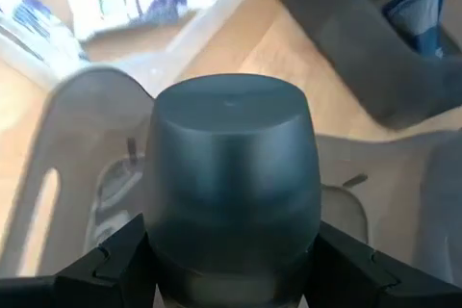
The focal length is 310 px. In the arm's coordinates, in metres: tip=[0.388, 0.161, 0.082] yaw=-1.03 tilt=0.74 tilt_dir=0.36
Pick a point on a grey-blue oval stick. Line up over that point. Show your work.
Grey-blue oval stick: pixel (232, 173)
Going straight down, the gripper lands at: (227, 221)
Gap right in the picture: about -0.010 m
Gap up in the picture: about 0.001 m
Picture right, in the arm's axes = (cos(yaw), sin(yaw)) = (cos(-1.03), sin(-1.03)) = (0.515, -0.857)
Picture up, in the arm's axes = (-sin(yaw), cos(yaw)) = (0.857, 0.515)
Move = gap right * picture right + gap up * picture up = -0.010 * (0.515, -0.857) + 0.001 * (0.857, 0.515) = (-0.004, 0.009) m
Goal = tip + move = (0.388, 0.161) + (-0.004, 0.009) = (0.384, 0.170) m
Length of the move = sqrt((-0.004)^2 + 0.009^2) = 0.010 m
Lined up before the move (within 0.02 m)? 0.010 < 0.02, so yes
